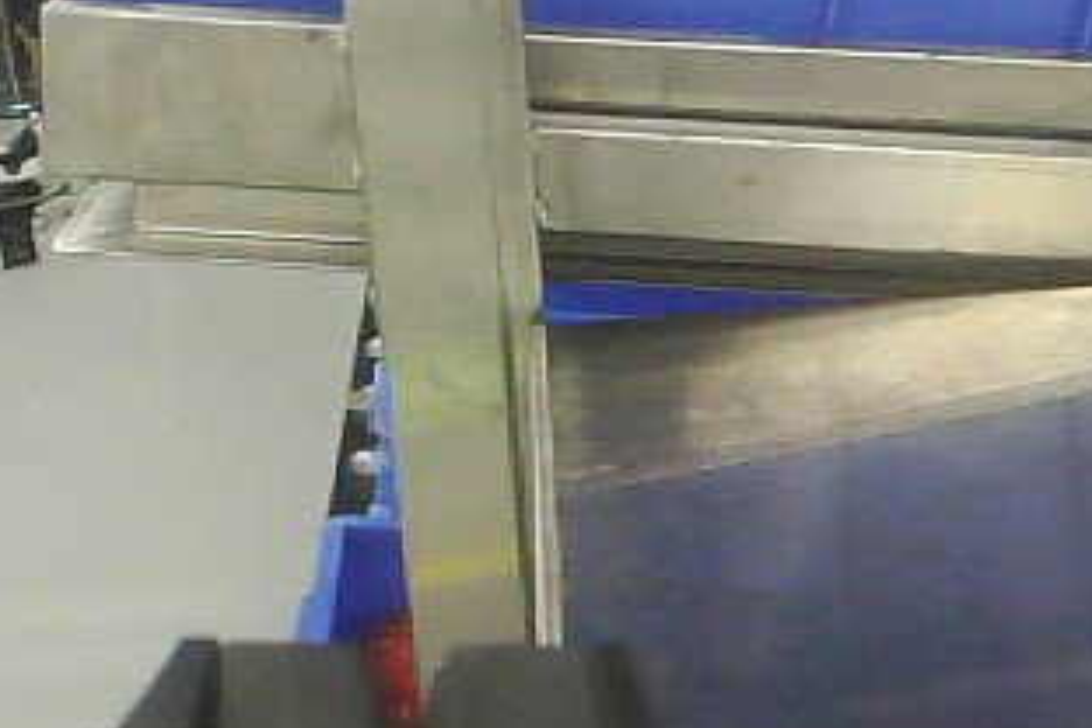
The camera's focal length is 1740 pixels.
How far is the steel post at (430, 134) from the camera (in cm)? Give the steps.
Actual span ≈ 6.0 cm
Endpoints: (362, 142), (529, 124)
Span in pixels = √((529 − 362)² + (142 − 124)²) = 168 px
Depth = focal length × actual span / span in pixels = 1740 × 6.0 / 168 = 62.1 cm
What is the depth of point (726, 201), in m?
0.643
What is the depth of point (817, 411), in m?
0.546
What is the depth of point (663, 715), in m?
0.387
